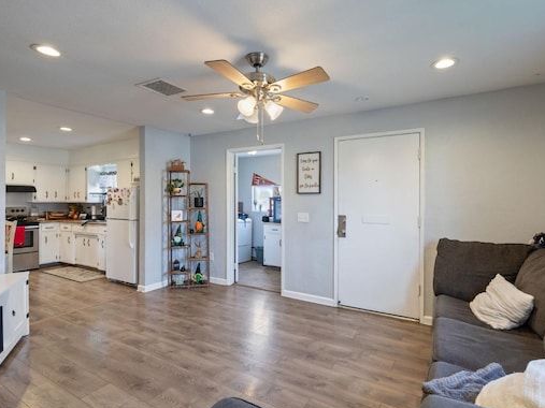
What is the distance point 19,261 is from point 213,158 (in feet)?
13.7

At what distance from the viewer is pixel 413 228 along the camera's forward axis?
3279 mm

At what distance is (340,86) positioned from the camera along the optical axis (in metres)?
2.86

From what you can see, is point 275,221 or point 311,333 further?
point 275,221

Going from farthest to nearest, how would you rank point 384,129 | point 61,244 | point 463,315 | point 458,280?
1. point 61,244
2. point 384,129
3. point 458,280
4. point 463,315

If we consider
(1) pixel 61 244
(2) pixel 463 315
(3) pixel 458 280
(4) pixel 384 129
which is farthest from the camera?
(1) pixel 61 244

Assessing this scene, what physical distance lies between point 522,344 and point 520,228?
1.48 meters

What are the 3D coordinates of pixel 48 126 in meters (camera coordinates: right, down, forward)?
(-3.39, -1.18, 4.74)

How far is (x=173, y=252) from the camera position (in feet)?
16.1

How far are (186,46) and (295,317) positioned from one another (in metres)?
2.85

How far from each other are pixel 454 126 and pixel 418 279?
1670 mm

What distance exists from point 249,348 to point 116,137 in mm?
4592

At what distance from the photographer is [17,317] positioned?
9.24 feet

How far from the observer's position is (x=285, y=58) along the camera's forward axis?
2.31m

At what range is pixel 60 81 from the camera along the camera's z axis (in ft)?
9.21

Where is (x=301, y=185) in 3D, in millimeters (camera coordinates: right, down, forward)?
(395, -248, 4018)

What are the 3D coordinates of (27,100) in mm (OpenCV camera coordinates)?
(-2670, -1130, 3420)

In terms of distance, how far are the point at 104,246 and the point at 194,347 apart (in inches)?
144

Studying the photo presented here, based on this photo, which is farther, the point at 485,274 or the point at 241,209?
the point at 241,209

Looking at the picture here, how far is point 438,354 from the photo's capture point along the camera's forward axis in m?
1.64

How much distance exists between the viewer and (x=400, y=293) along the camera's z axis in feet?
11.0

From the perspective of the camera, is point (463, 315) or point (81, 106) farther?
point (81, 106)

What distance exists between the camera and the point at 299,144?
4.04 meters
